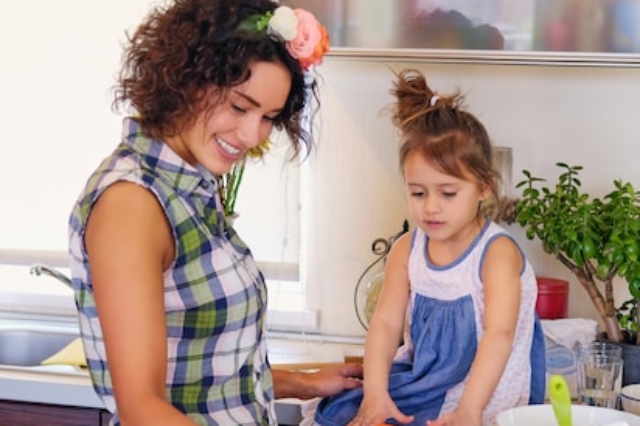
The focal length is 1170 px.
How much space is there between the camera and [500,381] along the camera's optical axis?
207 centimetres

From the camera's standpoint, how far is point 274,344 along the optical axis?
2.69m

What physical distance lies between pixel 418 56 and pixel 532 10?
0.82 ft

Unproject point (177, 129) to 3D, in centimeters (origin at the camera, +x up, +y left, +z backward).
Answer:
(11, 19, -160)

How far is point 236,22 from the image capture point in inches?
63.3

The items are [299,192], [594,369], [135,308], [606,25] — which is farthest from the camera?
[299,192]

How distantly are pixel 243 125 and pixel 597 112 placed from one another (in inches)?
46.5

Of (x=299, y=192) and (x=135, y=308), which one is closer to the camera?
(x=135, y=308)

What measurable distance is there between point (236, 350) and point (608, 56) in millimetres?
1101

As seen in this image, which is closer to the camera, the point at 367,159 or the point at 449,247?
the point at 449,247

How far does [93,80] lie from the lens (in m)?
2.93

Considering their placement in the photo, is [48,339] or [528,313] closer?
[528,313]

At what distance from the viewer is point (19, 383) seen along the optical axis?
231cm

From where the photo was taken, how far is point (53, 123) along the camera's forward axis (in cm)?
298

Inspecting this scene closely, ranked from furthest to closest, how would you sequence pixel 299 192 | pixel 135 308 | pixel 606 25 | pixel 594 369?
pixel 299 192 → pixel 606 25 → pixel 594 369 → pixel 135 308

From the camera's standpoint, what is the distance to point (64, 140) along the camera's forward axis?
297 centimetres

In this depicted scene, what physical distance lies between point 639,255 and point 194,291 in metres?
0.97

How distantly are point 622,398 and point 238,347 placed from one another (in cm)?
77

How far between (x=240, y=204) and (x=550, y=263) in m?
0.76

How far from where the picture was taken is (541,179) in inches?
92.6

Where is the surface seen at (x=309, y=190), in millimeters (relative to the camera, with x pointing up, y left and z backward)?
(53, 23, -2752)

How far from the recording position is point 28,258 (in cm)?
298

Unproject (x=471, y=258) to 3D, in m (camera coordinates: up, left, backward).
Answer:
(-0.08, -0.27, -2.09)
